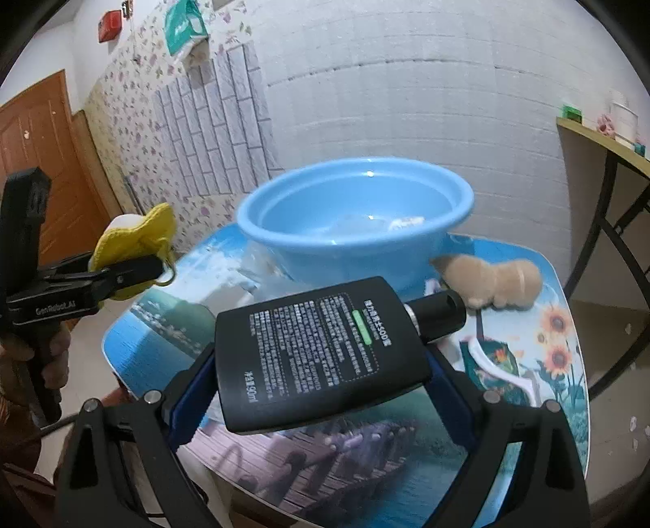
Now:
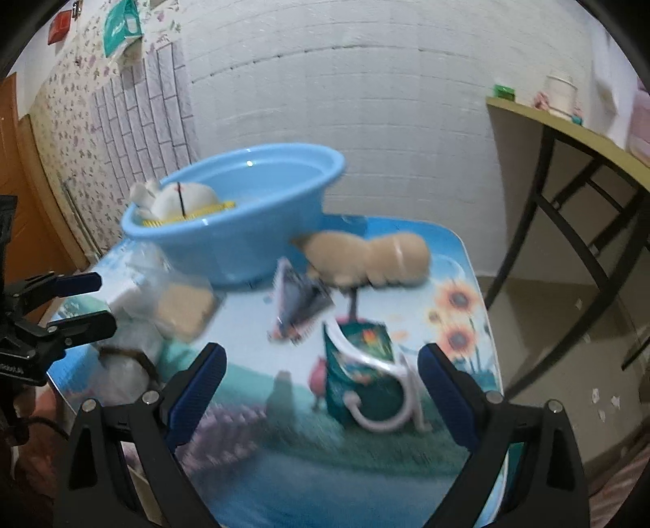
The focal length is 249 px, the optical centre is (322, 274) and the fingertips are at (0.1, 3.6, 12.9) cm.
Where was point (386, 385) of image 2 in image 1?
[516, 396]
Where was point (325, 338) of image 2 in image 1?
[464, 355]
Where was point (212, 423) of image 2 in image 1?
[359, 442]
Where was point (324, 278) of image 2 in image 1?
[463, 299]
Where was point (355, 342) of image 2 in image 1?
[491, 359]
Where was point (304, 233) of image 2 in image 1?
[438, 255]
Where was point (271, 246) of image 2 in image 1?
[405, 265]
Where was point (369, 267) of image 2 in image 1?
[497, 291]
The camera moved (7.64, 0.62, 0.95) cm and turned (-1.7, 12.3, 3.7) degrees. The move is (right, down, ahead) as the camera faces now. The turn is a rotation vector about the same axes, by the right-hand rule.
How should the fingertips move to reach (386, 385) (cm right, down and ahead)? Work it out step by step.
In image 1: (516, 396)
Lens distortion: too large to triangulate
Depth by eye ≈ 14.6 cm
Right of the camera ≈ 4.1 cm
Down from the camera ≈ 7.2 cm
Offset = (right, down, depth) - fingertips = (4.1, 7.2, 14.6) - (0.1, 3.6, 12.9) = (4.0, 3.6, 1.7) cm
Between the fingers? no
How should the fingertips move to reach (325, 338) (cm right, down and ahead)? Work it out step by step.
In image 1: (464, 355)
Lens distortion: too large to triangulate
Depth by eye ≈ 17.9 cm
Right of the camera ≈ 0.2 cm
Down from the camera ≈ 4.8 cm
Offset = (right, down, depth) - fingertips = (0.2, 4.8, 17.9) - (0.1, 3.6, 12.9) = (0.1, 1.2, 5.0) cm
Between the fingers? no
